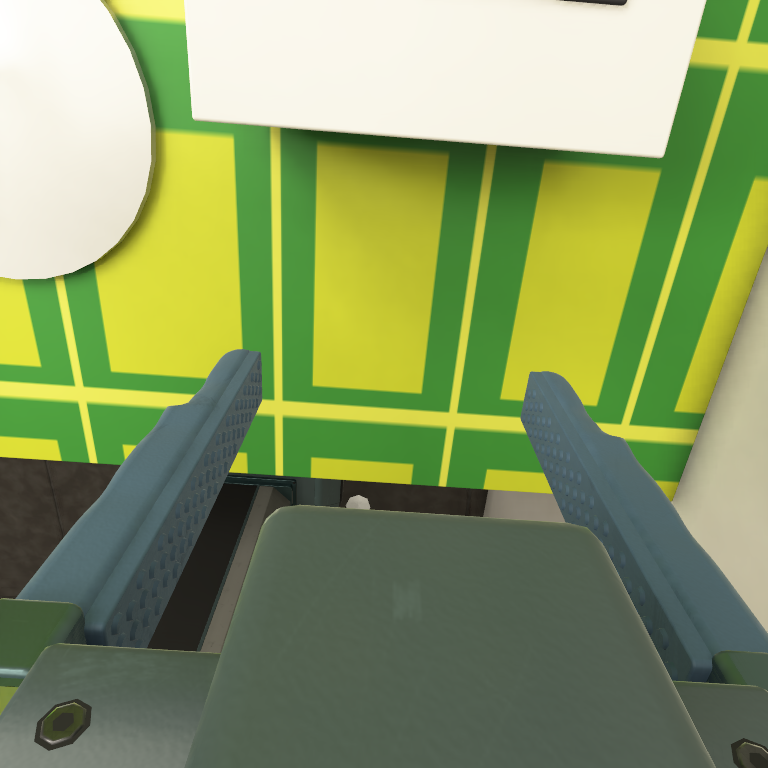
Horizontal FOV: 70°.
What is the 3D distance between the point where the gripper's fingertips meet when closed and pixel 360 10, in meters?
0.215

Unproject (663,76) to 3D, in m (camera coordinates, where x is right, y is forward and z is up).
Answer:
(0.146, 0.284, 0.160)

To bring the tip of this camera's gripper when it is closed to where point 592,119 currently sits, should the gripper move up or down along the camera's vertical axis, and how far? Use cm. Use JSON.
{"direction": "up", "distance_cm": 14.3}

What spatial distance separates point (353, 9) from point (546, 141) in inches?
4.74

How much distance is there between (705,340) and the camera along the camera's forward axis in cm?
53.8

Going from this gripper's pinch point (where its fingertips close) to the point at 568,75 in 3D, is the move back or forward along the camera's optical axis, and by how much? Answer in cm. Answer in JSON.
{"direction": "forward", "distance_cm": 11.6}

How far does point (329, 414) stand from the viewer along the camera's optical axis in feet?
1.897

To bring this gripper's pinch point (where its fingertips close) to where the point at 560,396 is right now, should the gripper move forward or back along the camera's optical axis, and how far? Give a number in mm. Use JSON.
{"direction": "back", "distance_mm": 19}

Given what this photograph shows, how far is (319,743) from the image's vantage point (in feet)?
0.101

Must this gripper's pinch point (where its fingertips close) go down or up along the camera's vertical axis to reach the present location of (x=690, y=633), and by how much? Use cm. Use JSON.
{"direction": "down", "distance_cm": 3.6}

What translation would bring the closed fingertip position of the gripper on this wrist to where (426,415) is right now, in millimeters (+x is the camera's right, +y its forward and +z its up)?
(42, 409, -33)

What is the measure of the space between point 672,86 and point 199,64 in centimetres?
24.8

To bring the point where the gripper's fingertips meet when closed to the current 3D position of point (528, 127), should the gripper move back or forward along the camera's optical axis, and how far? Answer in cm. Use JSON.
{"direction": "forward", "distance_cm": 12.6}

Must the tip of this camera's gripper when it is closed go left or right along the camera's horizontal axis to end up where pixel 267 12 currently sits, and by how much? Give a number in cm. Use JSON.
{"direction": "left", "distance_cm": 6.2}

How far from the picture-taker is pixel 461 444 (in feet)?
1.944

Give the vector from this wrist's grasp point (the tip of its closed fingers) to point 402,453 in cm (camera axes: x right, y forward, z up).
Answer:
(1.7, 43.0, -7.6)

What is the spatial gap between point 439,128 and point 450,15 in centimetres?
5.1

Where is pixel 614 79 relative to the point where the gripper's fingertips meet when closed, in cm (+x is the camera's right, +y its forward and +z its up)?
(11.7, 11.6, 16.0)

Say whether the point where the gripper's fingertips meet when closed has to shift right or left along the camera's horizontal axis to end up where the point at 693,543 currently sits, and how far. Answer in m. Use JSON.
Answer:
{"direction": "right", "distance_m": 0.053}

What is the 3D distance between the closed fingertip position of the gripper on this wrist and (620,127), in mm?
225
